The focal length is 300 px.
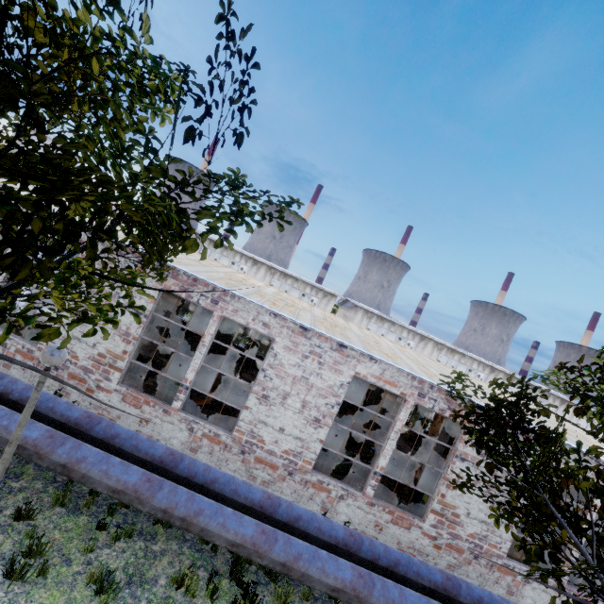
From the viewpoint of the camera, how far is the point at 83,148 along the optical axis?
2459mm

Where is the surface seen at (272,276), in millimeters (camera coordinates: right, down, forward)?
(-3076, -2588, 31250)

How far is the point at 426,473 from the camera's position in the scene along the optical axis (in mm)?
11945

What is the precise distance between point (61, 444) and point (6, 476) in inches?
62.4

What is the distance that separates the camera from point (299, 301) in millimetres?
13828

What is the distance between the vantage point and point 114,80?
3463mm

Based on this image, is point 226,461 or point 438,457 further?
point 438,457

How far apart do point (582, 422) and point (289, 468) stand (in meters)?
46.6

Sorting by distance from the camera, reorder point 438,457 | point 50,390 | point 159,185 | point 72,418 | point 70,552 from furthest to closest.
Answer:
point 438,457 > point 50,390 > point 72,418 > point 70,552 > point 159,185

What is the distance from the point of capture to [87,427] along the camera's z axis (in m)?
6.58

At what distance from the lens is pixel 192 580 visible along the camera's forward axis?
5.34m

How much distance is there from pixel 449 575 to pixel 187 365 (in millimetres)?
8859

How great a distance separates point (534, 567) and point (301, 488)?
564 cm

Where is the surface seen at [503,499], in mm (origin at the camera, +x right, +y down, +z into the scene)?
(5963, 5851, 8938)

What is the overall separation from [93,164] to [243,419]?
7.58m

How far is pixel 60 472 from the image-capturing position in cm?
555

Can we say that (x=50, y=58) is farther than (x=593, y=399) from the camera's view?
No

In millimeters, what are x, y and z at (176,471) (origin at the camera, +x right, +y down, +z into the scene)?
(-2721, 3686, 6570)

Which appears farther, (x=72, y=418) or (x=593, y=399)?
(x=72, y=418)

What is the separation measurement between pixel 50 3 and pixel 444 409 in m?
10.9

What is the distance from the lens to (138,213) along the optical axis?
85.5 inches

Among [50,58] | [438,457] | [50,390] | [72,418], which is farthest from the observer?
[438,457]

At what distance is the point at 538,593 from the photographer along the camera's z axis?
29.2 feet
